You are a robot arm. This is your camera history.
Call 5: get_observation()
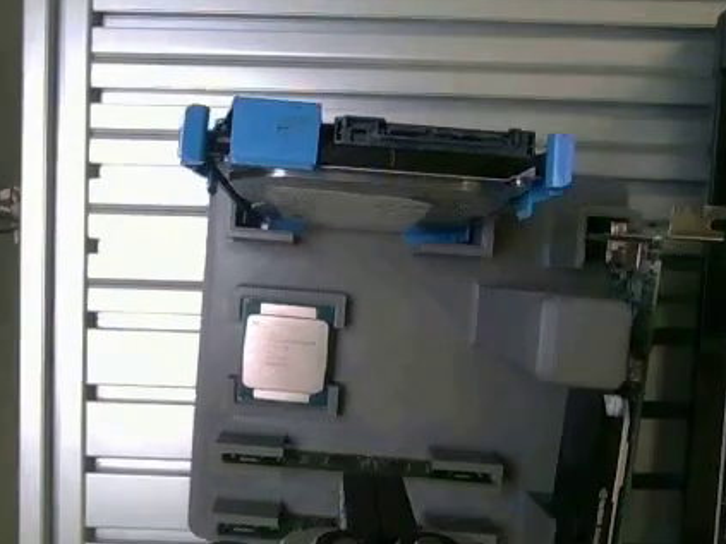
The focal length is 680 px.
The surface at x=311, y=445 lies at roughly 35 cm from the camera.
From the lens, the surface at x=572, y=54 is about 37 cm away.
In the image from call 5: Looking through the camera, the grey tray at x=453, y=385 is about 36 cm away.
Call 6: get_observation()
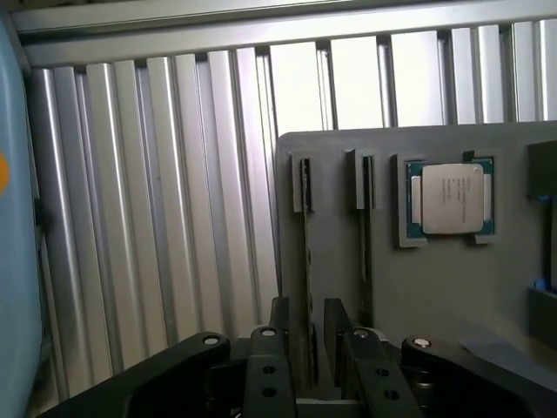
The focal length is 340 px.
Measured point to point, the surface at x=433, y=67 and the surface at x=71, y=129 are 25 cm apart.
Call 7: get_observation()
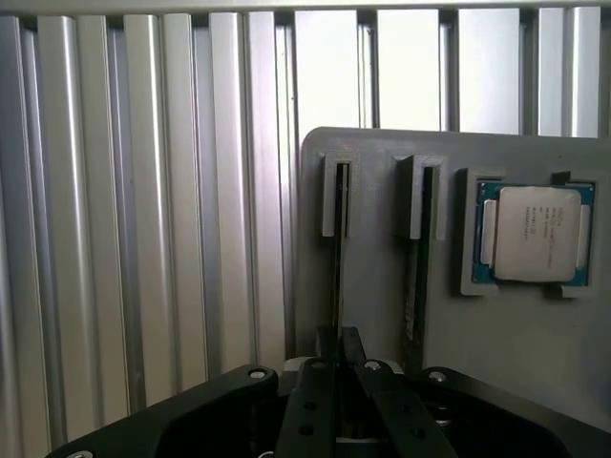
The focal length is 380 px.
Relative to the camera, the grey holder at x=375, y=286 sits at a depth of 18 cm.
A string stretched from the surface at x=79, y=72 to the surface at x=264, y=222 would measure 12 cm.
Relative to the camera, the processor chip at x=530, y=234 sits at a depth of 16 cm.
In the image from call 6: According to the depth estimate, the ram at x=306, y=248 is 22 cm from the camera.
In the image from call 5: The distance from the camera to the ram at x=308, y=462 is 35 cm.
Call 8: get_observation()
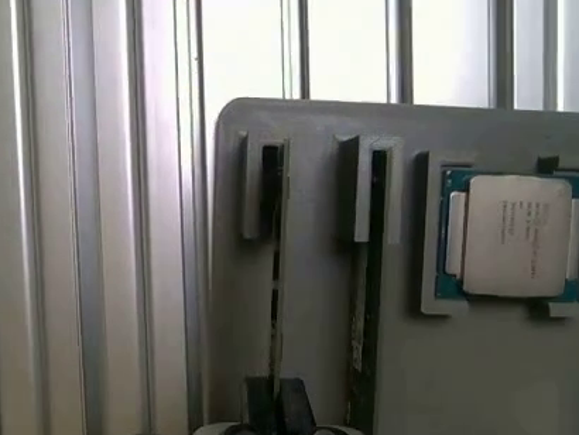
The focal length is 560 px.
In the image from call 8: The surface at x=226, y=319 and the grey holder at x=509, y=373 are 11 cm apart.
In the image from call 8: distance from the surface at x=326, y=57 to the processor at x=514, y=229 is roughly 9 cm
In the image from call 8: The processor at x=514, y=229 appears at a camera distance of 20 cm.
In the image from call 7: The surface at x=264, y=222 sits 19 cm from the camera.
